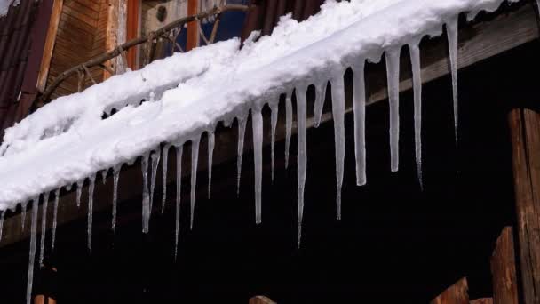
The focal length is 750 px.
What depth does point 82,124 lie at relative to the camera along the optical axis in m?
4.47

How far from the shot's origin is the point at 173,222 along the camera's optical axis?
13.1ft

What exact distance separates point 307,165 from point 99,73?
395 cm

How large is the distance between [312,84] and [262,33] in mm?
1122

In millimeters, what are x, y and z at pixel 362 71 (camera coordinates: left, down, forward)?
(-327, -284, 2641)

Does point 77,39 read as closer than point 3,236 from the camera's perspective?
No

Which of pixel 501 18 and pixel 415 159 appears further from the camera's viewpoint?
pixel 415 159

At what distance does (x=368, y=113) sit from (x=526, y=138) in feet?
1.80

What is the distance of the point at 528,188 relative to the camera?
256 cm

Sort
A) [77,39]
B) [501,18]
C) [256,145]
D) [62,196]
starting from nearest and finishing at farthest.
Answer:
[501,18]
[256,145]
[62,196]
[77,39]

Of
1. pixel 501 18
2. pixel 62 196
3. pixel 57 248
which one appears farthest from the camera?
pixel 57 248

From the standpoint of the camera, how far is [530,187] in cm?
256

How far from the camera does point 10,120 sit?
5656 mm

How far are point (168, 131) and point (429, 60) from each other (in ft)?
4.22

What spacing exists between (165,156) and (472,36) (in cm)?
153

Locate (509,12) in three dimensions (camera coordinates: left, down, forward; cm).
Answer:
(-72, -42, 226)

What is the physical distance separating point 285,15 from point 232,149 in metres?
0.94

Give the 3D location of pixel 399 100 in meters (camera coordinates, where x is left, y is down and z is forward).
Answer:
(-0.44, -0.18, 2.56)

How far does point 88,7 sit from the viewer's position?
7195 millimetres

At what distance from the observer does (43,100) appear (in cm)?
575

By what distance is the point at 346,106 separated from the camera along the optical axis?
2.69m

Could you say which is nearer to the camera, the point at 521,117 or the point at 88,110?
the point at 521,117

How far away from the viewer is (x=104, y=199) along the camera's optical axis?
12.1 feet
